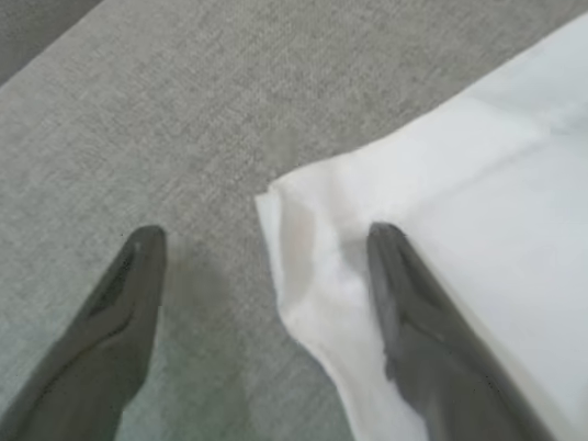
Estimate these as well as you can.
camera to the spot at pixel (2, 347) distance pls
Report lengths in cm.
approximately 11cm
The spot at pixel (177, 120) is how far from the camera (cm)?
approximately 13cm
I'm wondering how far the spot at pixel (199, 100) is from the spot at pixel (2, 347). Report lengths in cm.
approximately 7cm
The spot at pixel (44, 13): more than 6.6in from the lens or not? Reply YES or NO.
YES
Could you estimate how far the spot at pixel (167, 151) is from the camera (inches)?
approximately 5in
